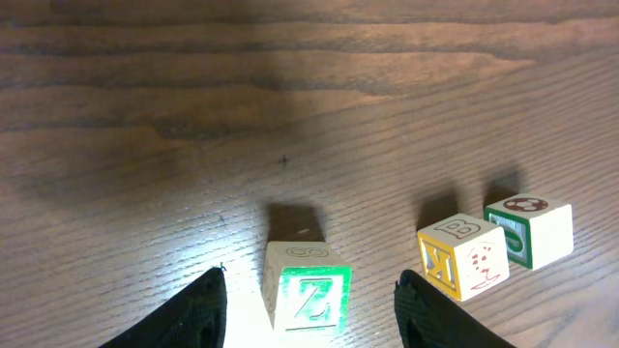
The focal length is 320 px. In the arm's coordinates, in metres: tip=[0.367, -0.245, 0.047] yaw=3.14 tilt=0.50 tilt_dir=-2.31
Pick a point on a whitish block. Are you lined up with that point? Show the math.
Whitish block: at (308, 275)
Going straight down, the gripper lands at: (281, 251)
Error right in the image ≈ 0.007 m
Error up in the image ≈ -0.007 m
Image right, in the arm's axes = (cos(yaw), sin(yaw)) = (cos(3.14), sin(3.14)) = (-1.000, 0.002)
Image up, in the arm's axes = (-sin(yaw), cos(yaw)) = (-0.002, -1.000)
Move = error right · image right + error up · image up = 0.007 · (-1.000, 0.002) + (-0.007) · (-0.002, -1.000) = (-0.007, 0.007) m
Target = tip + move = (0.367, -0.245) + (-0.007, 0.007) = (0.360, -0.238) m
Distance to move = √((-0.007)² + 0.007²) = 0.010 m
Lined up (within 0.02 m)? 0.010 < 0.02, so yes
